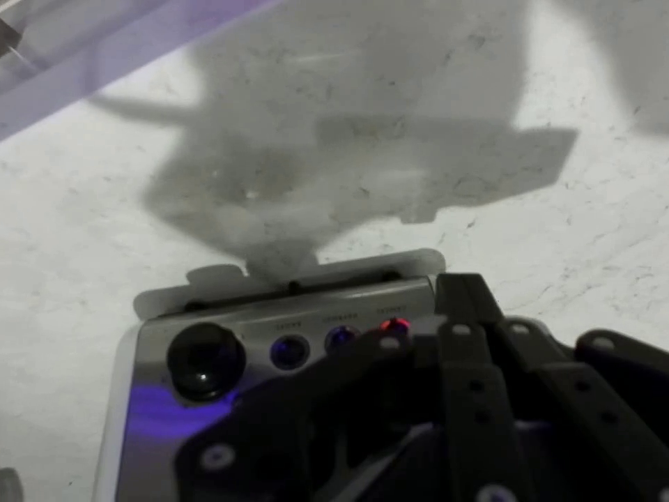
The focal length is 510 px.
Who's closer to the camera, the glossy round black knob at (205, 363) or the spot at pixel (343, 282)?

the glossy round black knob at (205, 363)

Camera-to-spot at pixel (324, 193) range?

roughly 21.6 centimetres

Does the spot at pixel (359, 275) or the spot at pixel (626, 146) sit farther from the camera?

the spot at pixel (359, 275)

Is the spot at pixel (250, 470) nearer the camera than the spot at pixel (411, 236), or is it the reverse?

the spot at pixel (250, 470)

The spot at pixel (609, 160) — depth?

roughly 22.1 centimetres

